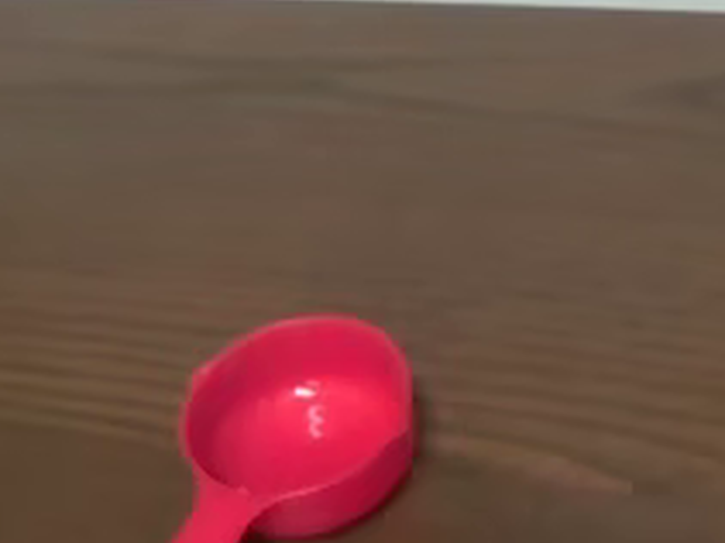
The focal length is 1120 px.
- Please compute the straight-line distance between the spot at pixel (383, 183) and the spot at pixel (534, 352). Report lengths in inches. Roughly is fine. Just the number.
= 5
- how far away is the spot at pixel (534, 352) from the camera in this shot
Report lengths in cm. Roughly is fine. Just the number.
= 37
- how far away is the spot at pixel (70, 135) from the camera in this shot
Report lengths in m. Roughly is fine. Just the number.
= 0.53
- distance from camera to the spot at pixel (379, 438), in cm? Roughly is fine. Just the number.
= 33
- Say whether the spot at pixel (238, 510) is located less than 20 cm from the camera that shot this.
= no
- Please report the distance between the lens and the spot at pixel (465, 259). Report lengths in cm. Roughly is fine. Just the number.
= 42
